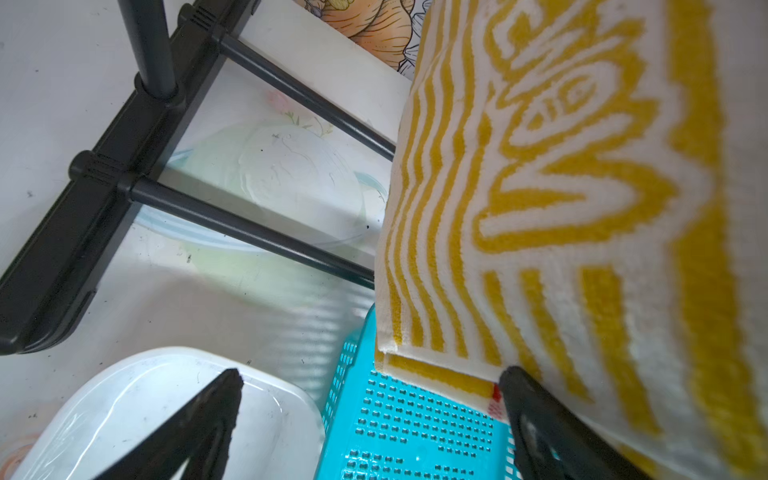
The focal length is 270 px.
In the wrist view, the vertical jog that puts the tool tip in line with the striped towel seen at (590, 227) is 0.057 m up.
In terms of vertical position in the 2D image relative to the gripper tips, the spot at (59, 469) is further down.
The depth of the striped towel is 0.072 m.
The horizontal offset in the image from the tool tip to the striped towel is 0.058 m right.
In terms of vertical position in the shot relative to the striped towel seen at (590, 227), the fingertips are further down.
